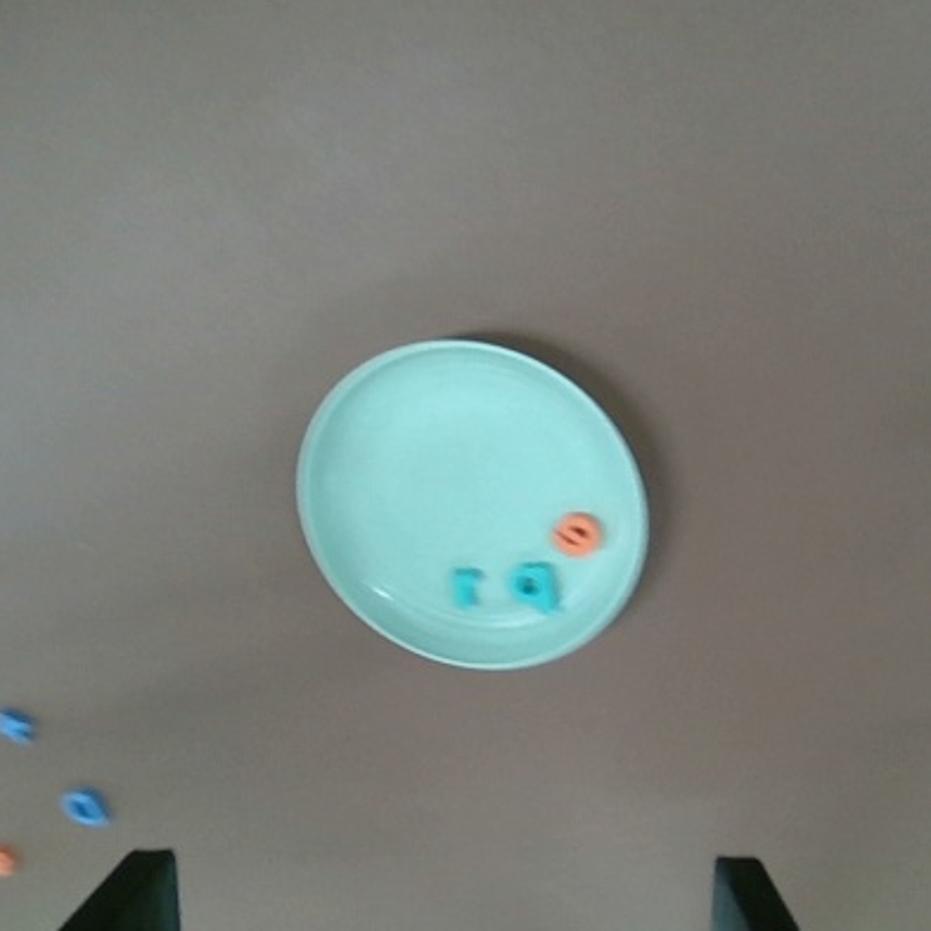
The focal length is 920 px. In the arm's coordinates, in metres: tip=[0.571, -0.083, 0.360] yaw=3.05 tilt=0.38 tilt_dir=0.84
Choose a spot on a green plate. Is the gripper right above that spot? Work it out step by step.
Green plate: at (418, 470)
Going straight down, the gripper lands at: (647, 383)
Error right in the picture ≈ -0.129 m
Error up in the picture ≈ -0.058 m
Picture right, in the arm's axes = (cos(yaw), sin(yaw)) = (cos(3.05), sin(3.05)) = (-0.996, 0.091)
Picture up, in the arm's axes = (-sin(yaw), cos(yaw)) = (-0.091, -0.996)
Move = error right · picture right + error up · picture up = -0.129 · (-0.996, 0.091) + (-0.058) · (-0.091, -0.996) = (0.134, 0.046) m
Target = tip + move = (0.571, -0.083) + (0.134, 0.046) = (0.705, -0.037) m
Length of the move = √(0.134² + 0.046²) = 0.142 m
Lined up (within 0.02 m)? 0.142 ≥ 0.02, so no
